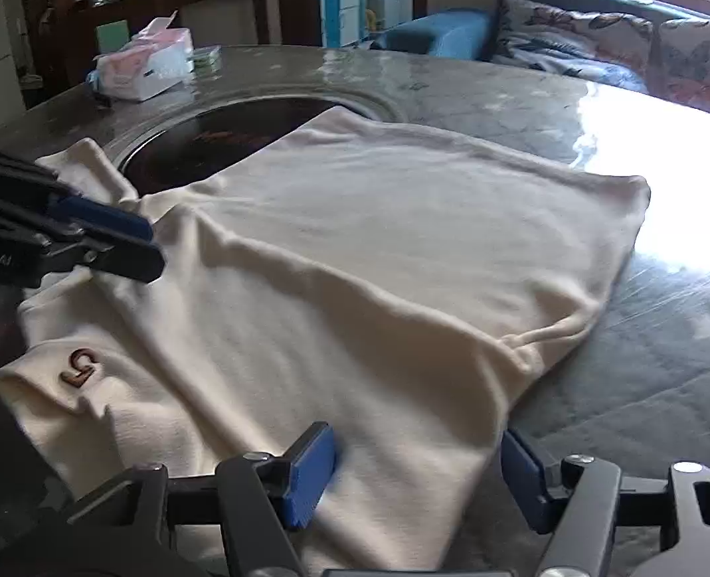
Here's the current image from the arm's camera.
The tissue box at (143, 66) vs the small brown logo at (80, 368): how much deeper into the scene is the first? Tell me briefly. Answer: The gap is 0.360 m.
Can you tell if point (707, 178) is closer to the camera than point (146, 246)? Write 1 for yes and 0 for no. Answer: 0
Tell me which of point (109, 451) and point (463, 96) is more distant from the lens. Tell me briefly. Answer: Looks like point (463, 96).
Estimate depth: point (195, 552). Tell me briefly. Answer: The depth is 0.130 m.
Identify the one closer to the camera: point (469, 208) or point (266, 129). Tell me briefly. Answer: The nearer one is point (469, 208).
